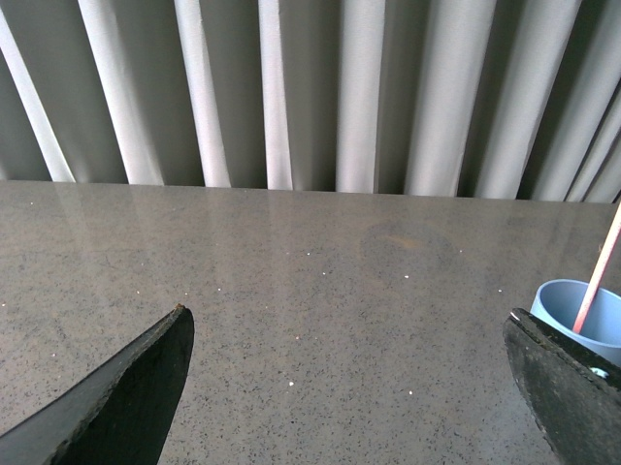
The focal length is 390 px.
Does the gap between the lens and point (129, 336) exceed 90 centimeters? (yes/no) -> No.
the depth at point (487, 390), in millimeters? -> The depth is 360 millimeters.
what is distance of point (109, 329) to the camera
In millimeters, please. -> Close to 422 millimeters.
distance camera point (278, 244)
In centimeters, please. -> 57 centimeters, roughly.
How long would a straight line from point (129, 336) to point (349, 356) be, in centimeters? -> They're about 24 centimeters apart.
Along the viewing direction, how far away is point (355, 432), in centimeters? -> I'd estimate 32 centimeters.
